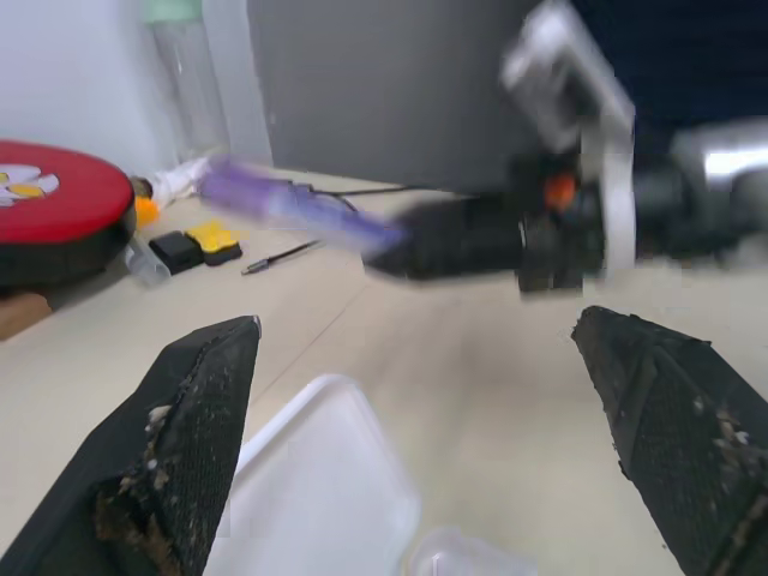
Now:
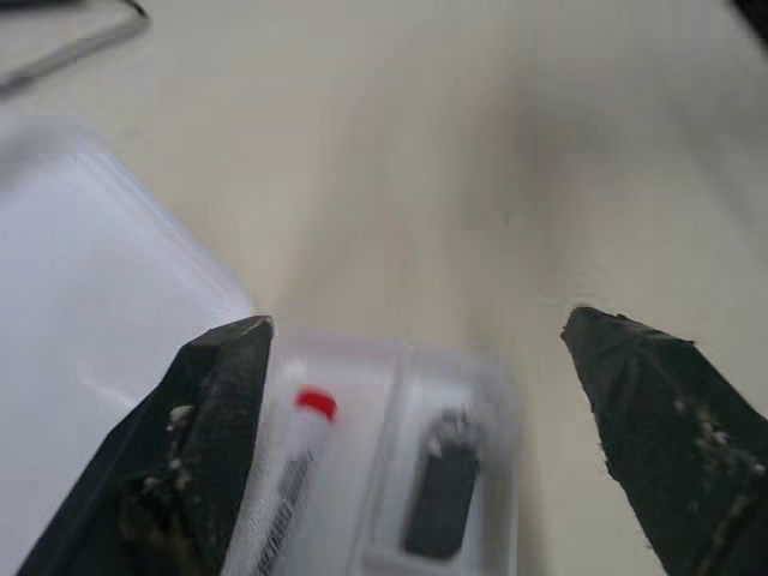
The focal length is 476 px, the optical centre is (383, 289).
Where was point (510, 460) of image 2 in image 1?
out of view
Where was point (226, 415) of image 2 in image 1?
on the gripper
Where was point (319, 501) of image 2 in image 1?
out of view
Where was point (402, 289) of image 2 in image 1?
[518, 508]
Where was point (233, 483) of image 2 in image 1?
on the gripper
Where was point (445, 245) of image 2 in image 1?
[560, 476]
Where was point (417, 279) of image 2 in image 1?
[531, 502]
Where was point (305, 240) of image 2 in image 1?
[448, 444]
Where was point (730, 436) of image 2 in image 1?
on the gripper
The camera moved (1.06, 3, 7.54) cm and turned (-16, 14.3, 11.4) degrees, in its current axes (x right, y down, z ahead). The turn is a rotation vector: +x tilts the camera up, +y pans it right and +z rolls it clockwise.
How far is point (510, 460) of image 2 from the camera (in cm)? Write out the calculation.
In image 1: out of view, so can't triangulate
Depth by eye: about 14.3 cm
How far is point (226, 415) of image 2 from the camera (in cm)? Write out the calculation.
In image 1: it moves with the camera, so can't triangulate
Depth by eye: about 7.4 cm
